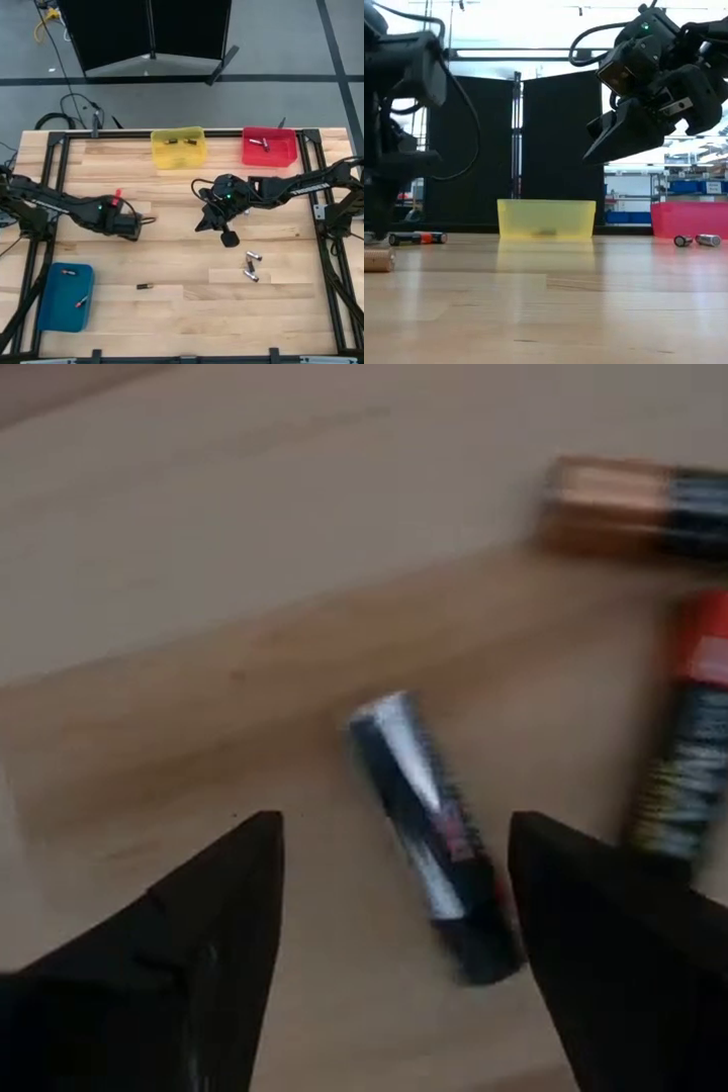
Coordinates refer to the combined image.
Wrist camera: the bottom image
Move the jaws to point at the copper-topped black battery seen at (708, 514): how far each way? Round it.
5 centimeters right / 5 centimeters up
How far should the hand move laterally to line up with the red-and-black battery seen at (708, 724)? Round it.
5 centimeters right
As viewed from the wrist camera, by how much is the red-and-black battery seen at (708, 724) above or below the gripper's line? Round it.
2 centimeters up
